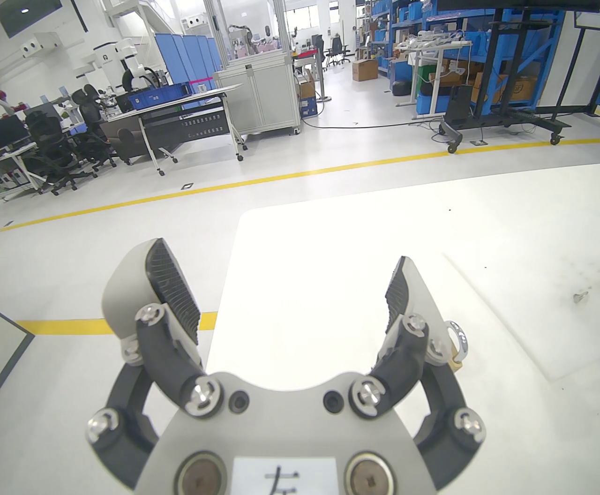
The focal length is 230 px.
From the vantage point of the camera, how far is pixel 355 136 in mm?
2543

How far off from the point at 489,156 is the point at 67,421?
320.8 centimetres

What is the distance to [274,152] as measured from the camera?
8.639 feet

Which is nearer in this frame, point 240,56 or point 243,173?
point 243,173

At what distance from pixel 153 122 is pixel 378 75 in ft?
16.131

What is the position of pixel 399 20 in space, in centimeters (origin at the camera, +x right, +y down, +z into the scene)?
(197.3, -416.5, 377.2)

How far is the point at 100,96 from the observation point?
3.025 meters

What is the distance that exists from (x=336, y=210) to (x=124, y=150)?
13.185 feet

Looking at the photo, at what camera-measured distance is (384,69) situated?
4758mm

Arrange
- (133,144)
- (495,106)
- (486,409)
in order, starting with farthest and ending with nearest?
(133,144), (495,106), (486,409)

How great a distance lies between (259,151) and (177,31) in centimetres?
518.6

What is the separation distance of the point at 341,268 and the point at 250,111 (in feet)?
10.376

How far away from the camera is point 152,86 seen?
2.938 m

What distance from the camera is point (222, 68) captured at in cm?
267.2

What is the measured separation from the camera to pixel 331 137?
2.651 meters

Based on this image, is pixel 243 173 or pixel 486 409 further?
pixel 243 173

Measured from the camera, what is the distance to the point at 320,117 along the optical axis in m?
3.290

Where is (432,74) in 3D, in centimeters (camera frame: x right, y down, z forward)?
(165.4, -204.1, 249.0)

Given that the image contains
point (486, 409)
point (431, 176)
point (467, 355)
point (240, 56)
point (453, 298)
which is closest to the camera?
point (486, 409)

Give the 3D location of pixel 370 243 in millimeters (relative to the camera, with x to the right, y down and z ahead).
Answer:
(135, -8, 383)

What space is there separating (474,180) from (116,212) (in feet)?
9.265

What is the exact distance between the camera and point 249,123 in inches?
117.12
